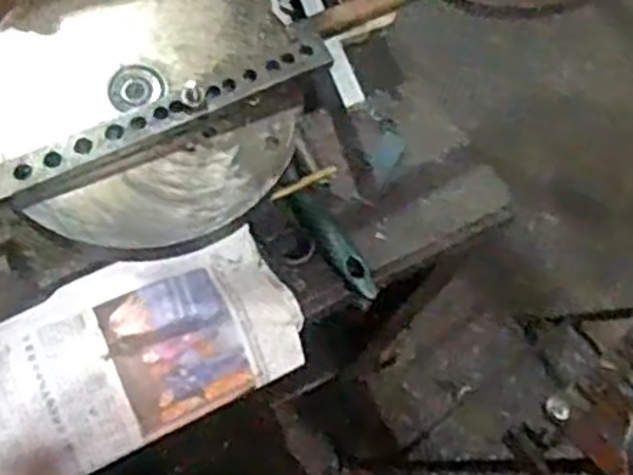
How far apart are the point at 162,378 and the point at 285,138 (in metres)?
0.182

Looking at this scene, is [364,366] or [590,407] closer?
[590,407]

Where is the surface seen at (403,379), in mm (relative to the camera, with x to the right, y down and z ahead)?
(122, 212, 1278)

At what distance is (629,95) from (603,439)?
3.562ft

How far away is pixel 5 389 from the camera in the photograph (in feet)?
1.633

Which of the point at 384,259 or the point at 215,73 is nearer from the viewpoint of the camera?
the point at 215,73

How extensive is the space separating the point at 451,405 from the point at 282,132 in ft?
2.912

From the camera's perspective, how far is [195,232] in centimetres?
43.1

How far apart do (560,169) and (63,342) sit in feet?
3.372

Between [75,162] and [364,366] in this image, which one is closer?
[75,162]

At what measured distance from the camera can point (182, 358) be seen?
52.5 cm

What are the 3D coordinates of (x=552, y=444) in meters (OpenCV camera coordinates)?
(0.164, 0.147, 0.637)

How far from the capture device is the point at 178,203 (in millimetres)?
438

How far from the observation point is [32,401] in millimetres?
499

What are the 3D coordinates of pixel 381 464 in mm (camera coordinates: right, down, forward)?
(88, 331, 1252)

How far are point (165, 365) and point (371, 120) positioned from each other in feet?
0.794

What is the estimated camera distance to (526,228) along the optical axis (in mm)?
1332

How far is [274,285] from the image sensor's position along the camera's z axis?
0.561 m

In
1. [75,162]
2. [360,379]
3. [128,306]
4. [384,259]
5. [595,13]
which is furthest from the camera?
[595,13]

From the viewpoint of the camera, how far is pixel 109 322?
51.2 centimetres

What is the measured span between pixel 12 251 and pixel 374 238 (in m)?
0.258

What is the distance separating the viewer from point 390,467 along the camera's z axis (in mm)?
1253

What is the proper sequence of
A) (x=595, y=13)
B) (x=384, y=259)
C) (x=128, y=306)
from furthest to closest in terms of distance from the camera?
(x=595, y=13), (x=384, y=259), (x=128, y=306)
